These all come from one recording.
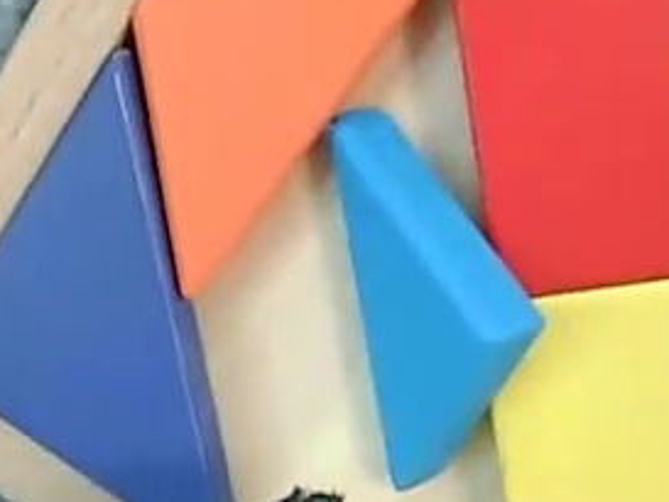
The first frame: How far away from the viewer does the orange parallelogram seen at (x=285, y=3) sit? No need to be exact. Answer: Roughly 5 in from the viewpoint.
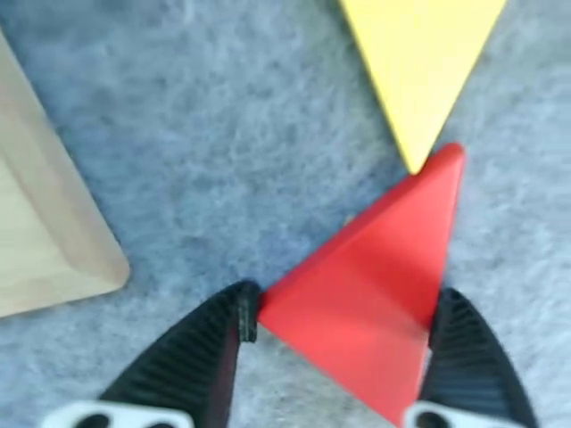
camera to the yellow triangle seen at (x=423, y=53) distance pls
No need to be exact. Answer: Close to 3 in.
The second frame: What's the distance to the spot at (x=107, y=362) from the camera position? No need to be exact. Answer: Its depth is about 5 in.
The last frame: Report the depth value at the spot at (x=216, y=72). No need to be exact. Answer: The spot at (x=216, y=72) sits about 3 in away.
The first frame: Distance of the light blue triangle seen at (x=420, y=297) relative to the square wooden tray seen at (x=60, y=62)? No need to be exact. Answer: Somewhere around 2 in.
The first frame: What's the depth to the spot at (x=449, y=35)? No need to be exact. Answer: It's about 5 in away.
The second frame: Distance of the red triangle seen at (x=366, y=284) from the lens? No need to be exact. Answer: About 4 in.
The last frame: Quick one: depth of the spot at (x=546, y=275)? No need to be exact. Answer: Roughly 4 in from the viewpoint.
